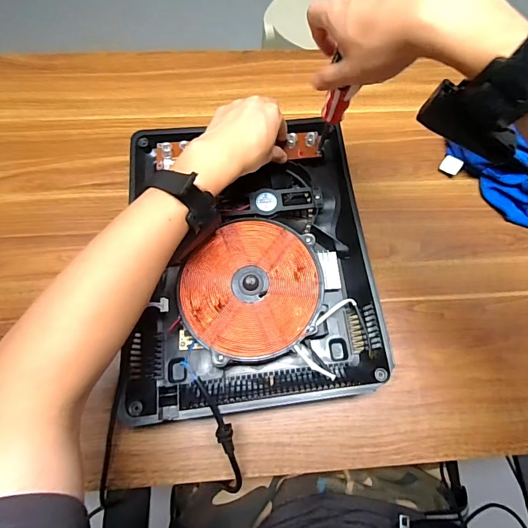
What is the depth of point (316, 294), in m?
0.439
